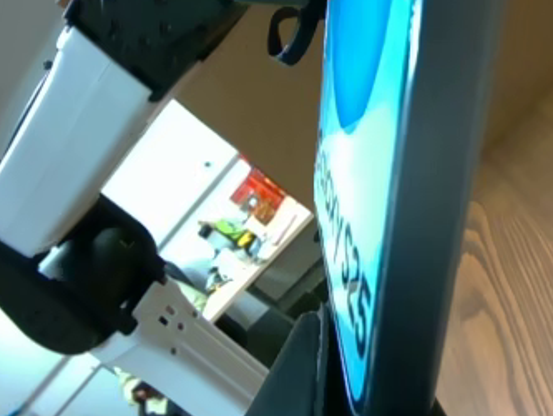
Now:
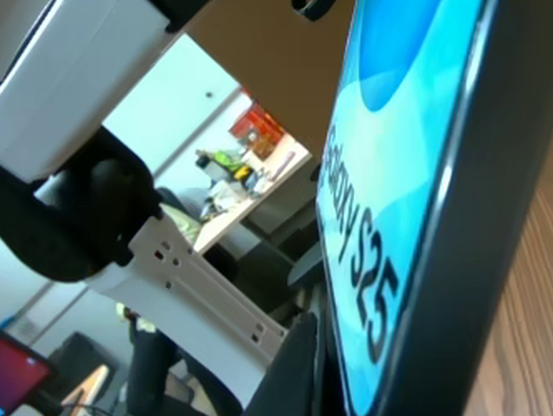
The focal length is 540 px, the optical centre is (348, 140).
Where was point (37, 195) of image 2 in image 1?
[40, 269]
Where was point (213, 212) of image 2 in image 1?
[218, 281]
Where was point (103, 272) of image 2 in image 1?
[108, 342]
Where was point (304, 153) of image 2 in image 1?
[306, 214]
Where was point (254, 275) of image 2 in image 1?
[263, 342]
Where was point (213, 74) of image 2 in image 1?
[210, 142]
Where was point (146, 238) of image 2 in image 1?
[150, 304]
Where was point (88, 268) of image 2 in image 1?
[93, 339]
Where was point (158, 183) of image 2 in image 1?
[162, 256]
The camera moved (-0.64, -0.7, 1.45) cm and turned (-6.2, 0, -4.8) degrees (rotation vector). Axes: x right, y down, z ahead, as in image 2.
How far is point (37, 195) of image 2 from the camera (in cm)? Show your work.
Same point in image 1: (40, 269)
Lens distortion: small
Corrected for the turn = (40, 269) rotated by (6.2, 0, 4.8) degrees = (38, 183)
Disparity in y = 183 - 195 = -12 px
Pixels from centre = 183 - 140 = 43 px
Depth = (focal length × move down - pixels from centre × move ahead) / disparity = (540 × (-0.7) - 43 × 1.45) / (-12) = (-378 - 62.35) / (-12) = -440.35 / (-12) = 36.7 cm
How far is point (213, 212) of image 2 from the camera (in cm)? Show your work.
Same point in image 1: (218, 281)
Lens distortion: small
Corrected for the turn = (218, 281) rotated by (6.2, 0, 4.8) degrees = (212, 209)
Disparity in y = 209 - 212 = -3 px, too small to triangulate
Depth by eye ≈ 247.3 cm
